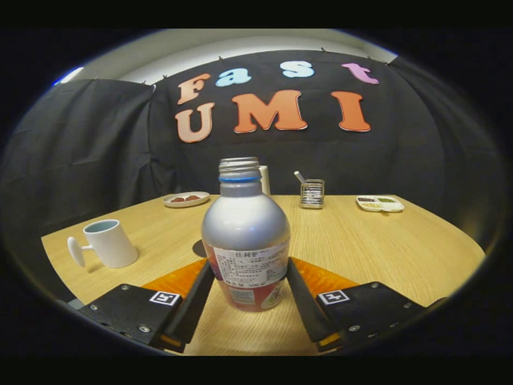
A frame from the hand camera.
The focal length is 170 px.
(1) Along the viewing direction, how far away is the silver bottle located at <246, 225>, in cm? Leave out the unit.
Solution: 10.3
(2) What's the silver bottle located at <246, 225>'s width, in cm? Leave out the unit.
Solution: 6.0
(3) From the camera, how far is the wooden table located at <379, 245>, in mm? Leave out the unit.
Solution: 249
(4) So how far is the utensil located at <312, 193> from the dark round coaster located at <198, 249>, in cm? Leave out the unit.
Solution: 39.2
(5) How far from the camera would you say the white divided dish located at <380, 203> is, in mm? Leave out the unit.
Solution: 455
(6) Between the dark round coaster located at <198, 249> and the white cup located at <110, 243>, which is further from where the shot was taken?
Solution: dark round coaster
